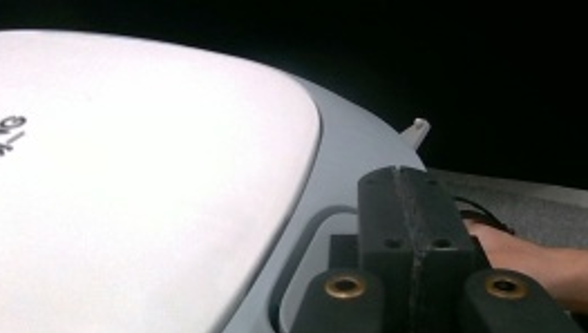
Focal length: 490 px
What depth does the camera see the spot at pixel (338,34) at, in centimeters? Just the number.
112.8

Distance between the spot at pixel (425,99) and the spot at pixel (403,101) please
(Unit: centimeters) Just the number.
5.6

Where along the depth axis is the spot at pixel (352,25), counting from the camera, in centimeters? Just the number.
110.0

